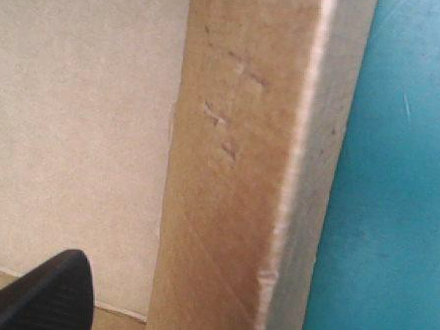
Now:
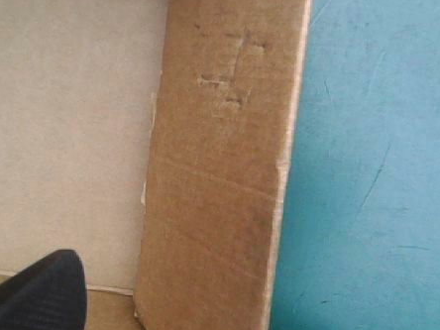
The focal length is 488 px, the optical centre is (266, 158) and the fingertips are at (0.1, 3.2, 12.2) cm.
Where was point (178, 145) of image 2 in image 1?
[182, 184]
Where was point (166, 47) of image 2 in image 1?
[186, 47]
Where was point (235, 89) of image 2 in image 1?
[230, 137]
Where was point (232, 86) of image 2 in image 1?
[228, 131]
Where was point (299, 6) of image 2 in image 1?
[308, 31]
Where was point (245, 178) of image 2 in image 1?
[227, 271]
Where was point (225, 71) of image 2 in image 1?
[224, 106]
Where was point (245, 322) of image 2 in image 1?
out of view
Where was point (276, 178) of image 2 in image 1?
[256, 293]
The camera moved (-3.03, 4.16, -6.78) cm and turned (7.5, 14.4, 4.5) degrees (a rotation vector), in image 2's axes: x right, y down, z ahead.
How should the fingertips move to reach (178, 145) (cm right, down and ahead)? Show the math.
Match in image 1: (182, 184)
Lens distortion: small
Without the rotation = (182, 184) rotated by (-7.5, -14.4, -4.5) degrees = (50, 266)
Shift in x = 50 − 178 = -128 px
Pixels from centre = 50 − 266 = -216 px
Depth = (focal length × move right − pixels from centre × move ahead) ÷ shift = (488 × (-3.03) − (-216) × (-6.78)) ÷ (-128) = (-1478.64 − 1464.48) ÷ (-128) = -2943.12 ÷ (-128) = 23.0 cm
Right of the camera = (x − centre x) × depth ÷ focal length = (178 − 266) × 23.0 ÷ 488 = -4.1 cm
Down from the camera = (y − centre y) × depth ÷ focal length = (145 − 158) × 23.0 ÷ 488 = -0.6 cm
From the fingertips = (right, down, depth) − fingertips = (-4.1, -0.6, 23.0) − (0.1, 3.2, 12.2) = (-4.2, -3.8, 10.8) cm
Would the fingertips close on that exact spot? no
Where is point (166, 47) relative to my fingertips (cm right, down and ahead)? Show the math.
Match in image 1: (186, 47)
Lens distortion: small
Without the rotation = (186, 47) rotated by (-7.5, -14.4, -4.5) degrees = (48, 119)
Shift in x = 48 − 166 = -118 px
Pixels from centre = 48 − 266 = -218 px
Depth = (focal length × move right − pixels from centre × move ahead) ÷ shift = (488 × (-3.03) − (-218) × (-6.78)) ÷ (-118) = (-1478.64 − 1478.04) ÷ (-118) = -2956.68 ÷ (-118) = 25.1 cm
Right of the camera = (x − centre x) × depth ÷ focal length = (166 − 266) × 25.1 ÷ 488 = -5.1 cm
Down from the camera = (y − centre y) × depth ÷ focal length = (47 − 158) × 25.1 ÷ 488 = -5.7 cm
From the fingertips = (right, down, depth) − fingertips = (-5.1, -5.7, 25.1) − (0.1, 3.2, 12.2) = (-5.2, -8.9, 12.9) cm
Would the fingertips close on that exact spot? no
